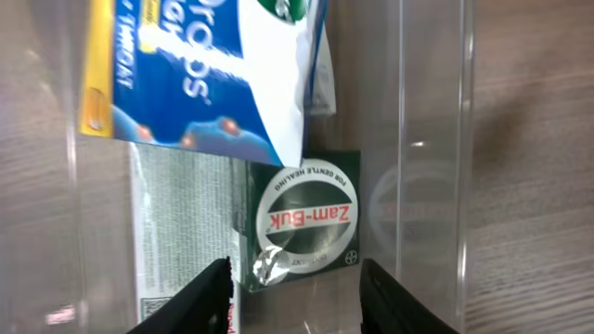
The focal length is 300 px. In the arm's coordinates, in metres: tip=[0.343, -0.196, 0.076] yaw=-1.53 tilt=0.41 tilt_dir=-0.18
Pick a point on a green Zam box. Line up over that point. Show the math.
Green Zam box: pixel (295, 241)
Where the gripper would land: (285, 228)
Offset right in the picture ≈ 0.006 m
Offset up in the picture ≈ -0.007 m
Picture right, in the arm's axes = (cos(yaw), sin(yaw)) = (cos(-1.53), sin(-1.53)) = (0.041, -0.999)
Picture up, in the arm's axes = (-sin(yaw), cos(yaw)) = (0.999, 0.041)
Move = offset right × picture right + offset up × picture up = 0.006 × (0.041, -0.999) + (-0.007) × (0.999, 0.041) = (-0.007, -0.006) m
Target = tip + move = (0.343, -0.196) + (-0.007, -0.006) = (0.336, -0.202) m
Length of the move = √((-0.007)² + (-0.006)²) = 0.009 m
Lined up before the move (within 0.02 m)? 0.009 < 0.02, so yes
